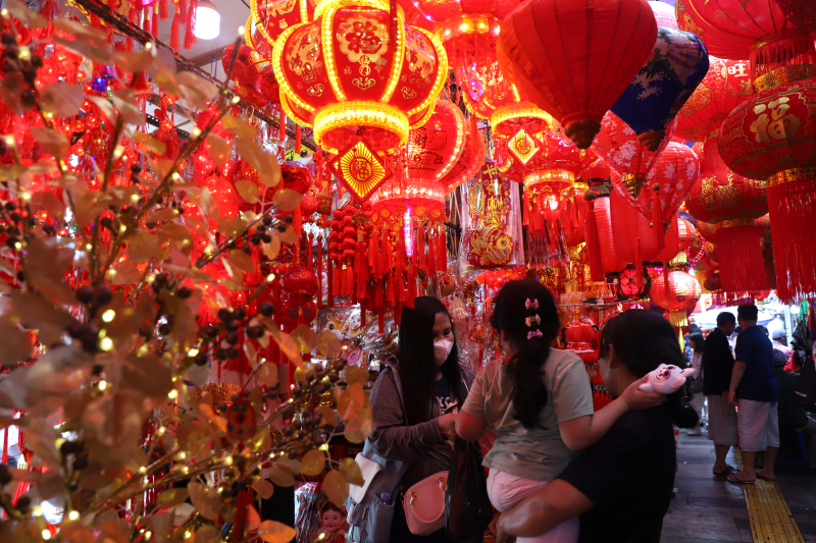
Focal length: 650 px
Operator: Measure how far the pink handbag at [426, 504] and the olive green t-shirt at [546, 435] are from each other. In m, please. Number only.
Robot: 0.45
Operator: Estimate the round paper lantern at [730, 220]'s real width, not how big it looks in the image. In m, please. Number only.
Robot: 0.31
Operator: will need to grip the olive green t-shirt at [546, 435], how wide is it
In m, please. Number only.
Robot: 0.34
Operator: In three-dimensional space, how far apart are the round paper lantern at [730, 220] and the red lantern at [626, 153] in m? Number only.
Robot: 0.96
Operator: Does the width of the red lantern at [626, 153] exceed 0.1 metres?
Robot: Yes
